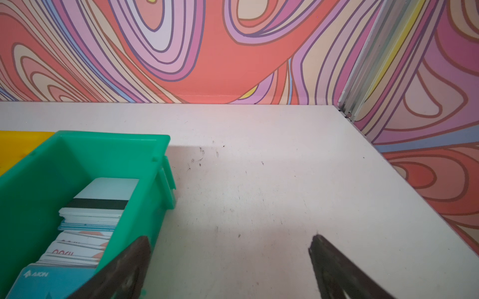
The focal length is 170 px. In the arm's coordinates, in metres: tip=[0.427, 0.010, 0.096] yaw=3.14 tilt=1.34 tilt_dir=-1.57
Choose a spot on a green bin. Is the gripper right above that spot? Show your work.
Green bin: at (111, 135)
Spot straight below the gripper: (227, 288)
Error right in the picture ≈ -0.123 m
Error up in the picture ≈ 0.105 m
Picture right, in the arm's axes = (cos(yaw), sin(yaw)) = (cos(3.14), sin(3.14)) = (-1.000, 0.002)
Picture up, in the arm's axes = (-sin(yaw), cos(yaw)) = (-0.002, -1.000)
Move = error right × picture right + error up × picture up = -0.123 × (-1.000, 0.002) + 0.105 × (-0.002, -1.000) = (0.123, -0.105) m
Goal = tip + move = (0.427, 0.010) + (0.123, -0.105) = (0.550, -0.095) m
Distance to move = √(0.123² + (-0.105)²) = 0.162 m
Lined up (within 0.02 m)? 0.162 ≥ 0.02, so no
